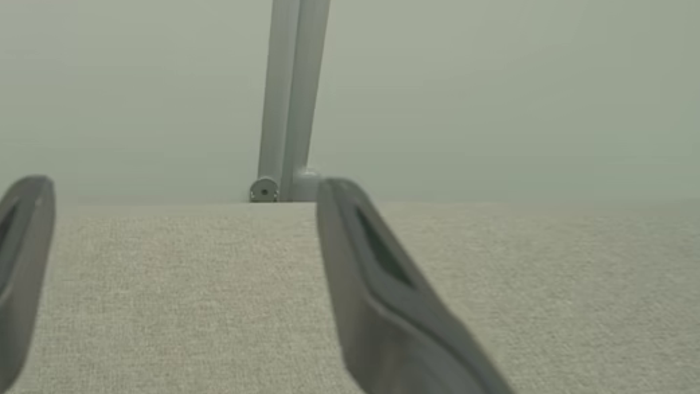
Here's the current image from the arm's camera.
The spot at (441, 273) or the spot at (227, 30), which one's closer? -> The spot at (441, 273)
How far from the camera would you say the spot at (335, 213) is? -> 100 millimetres
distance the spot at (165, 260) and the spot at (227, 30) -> 393 millimetres
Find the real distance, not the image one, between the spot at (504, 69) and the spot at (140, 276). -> 615 millimetres
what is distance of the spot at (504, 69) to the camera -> 874 millimetres
